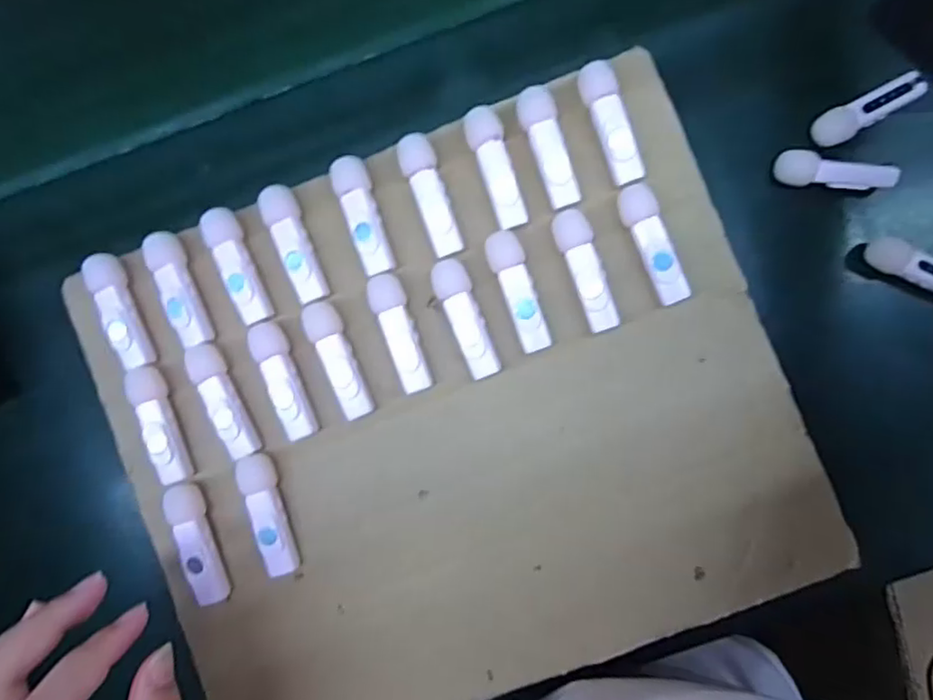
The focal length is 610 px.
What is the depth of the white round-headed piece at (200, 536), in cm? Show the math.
Edges: (177, 484), (213, 604)
Actual size parallel to the image plane ≈ 6.8 cm
Apparent size = √((213 - 177)² + (604 - 484)²) = 125 px
Depth = focal length × actual size / apparent size = 610 × 6.8 / 125 = 33.2 cm
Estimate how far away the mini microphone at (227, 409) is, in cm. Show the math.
Edges: (196, 346), (246, 456)
Actual size parallel to the image plane ≈ 6.6 cm
Apparent size = √((246 - 196)² + (456 - 346)²) = 121 px
Depth = focal length × actual size / apparent size = 610 × 6.6 / 121 = 33.3 cm
